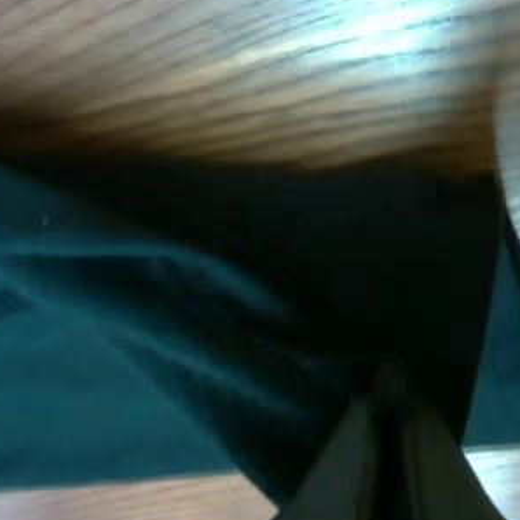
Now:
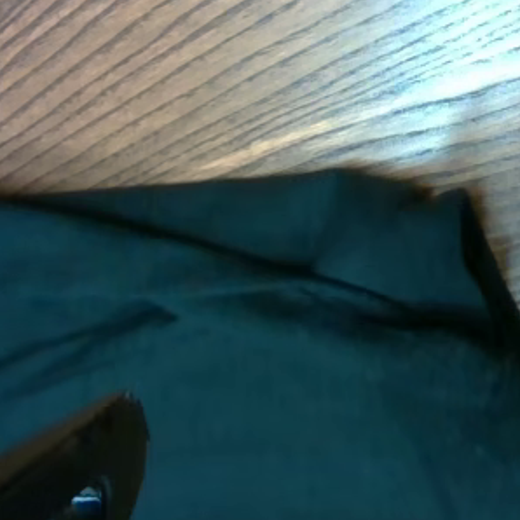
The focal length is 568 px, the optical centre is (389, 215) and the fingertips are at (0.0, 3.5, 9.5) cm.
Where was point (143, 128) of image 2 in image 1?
[105, 27]
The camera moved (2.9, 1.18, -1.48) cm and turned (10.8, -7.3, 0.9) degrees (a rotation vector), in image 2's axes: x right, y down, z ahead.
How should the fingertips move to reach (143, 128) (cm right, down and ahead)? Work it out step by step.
Same point in image 1: (105, 27)
Lens distortion: small
With the camera's turn undone = (105, 27) rotated by (-10.8, 7.3, -0.9) degrees = (198, 150)
Parallax in x = 198 - 143 = 55 px
Pixels from centre = 198 - 389 = -191 px
Depth = (focal length · move right - pixels from centre · move ahead) / parallax = (568 · 2.9 - (-191) · (-1.48)) / 55 = (1647.2 - 282.68) / 55 = 1364.52 / 55 = 24.8 cm
Right of the camera = (x - centre x) · depth / focal length = (143 - 389) · 24.8 / 568 = -10.7 cm
Down from the camera = (y - centre y) · depth / focal length = (128 - 215) · 24.8 / 568 = -3.8 cm
From the fingertips = (right, down, depth) - fingertips = (-10.7, -3.8, 24.8) - (0.0, 3.5, 9.5) = (-10.7, -7.3, 15.3) cm
If I closed now, would that point be between the fingertips? no
